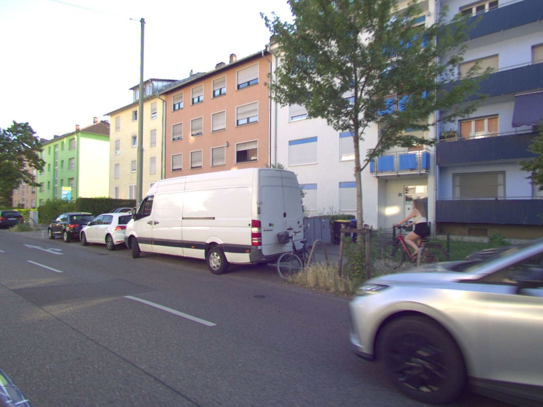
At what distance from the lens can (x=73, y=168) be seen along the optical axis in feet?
157

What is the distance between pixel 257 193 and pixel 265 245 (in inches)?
46.7

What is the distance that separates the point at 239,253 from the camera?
8038 mm

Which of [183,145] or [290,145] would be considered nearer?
[290,145]

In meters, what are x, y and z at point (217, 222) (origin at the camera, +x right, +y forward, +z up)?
(-1.37, 8.61, -0.46)

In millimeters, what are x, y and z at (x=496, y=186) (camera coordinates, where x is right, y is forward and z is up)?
(10553, 16276, 793)

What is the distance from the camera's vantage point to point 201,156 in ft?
94.9

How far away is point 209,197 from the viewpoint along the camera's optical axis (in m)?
8.92

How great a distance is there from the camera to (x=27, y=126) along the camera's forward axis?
3349 cm

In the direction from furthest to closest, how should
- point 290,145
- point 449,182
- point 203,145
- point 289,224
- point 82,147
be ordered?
point 82,147
point 203,145
point 290,145
point 449,182
point 289,224

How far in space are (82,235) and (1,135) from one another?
82.9ft

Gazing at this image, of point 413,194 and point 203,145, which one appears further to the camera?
point 203,145

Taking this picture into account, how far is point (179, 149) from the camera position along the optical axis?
30862mm

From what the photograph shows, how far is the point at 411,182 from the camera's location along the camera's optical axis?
1852 centimetres

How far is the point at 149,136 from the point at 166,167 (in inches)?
184

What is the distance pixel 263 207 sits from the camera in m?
7.89

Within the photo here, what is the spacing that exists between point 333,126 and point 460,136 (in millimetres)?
13281

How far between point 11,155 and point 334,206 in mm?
30868

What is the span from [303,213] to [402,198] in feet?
38.3

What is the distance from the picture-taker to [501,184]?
15856mm

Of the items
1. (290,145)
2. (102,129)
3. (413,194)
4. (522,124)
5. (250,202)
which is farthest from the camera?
(102,129)

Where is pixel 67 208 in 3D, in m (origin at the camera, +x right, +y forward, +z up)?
(-16.63, 27.57, -0.42)

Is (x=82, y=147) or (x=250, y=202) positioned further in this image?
(x=82, y=147)
